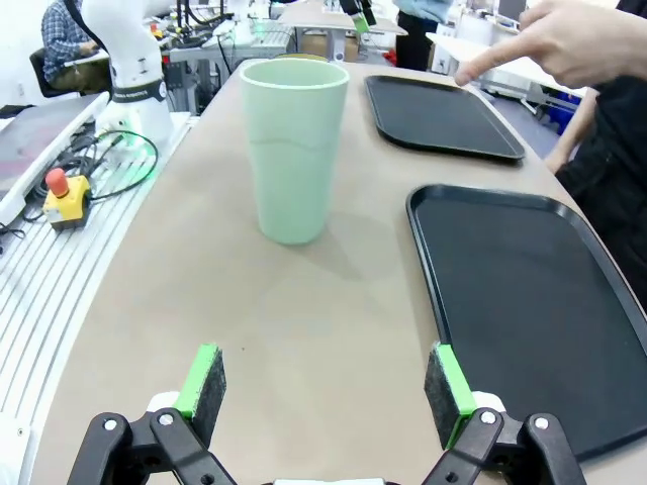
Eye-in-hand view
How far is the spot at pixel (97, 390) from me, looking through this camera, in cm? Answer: Around 22.4 cm
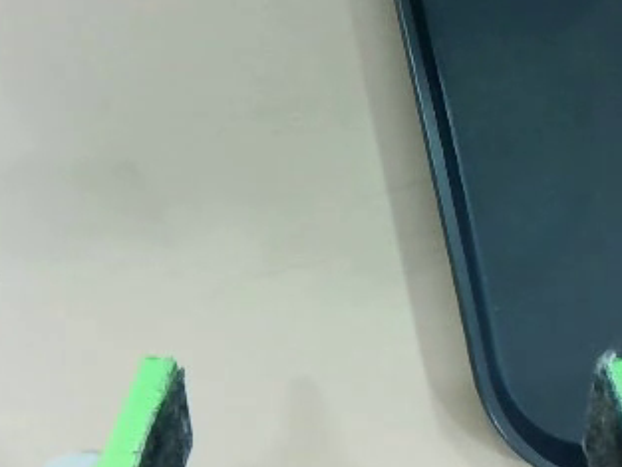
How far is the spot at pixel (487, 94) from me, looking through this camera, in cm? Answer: Around 25.7 cm
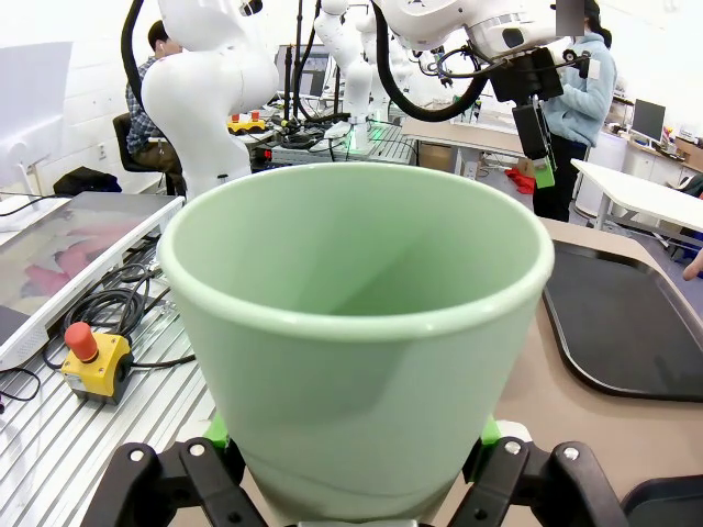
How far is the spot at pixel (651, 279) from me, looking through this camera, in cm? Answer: Around 53.5 cm
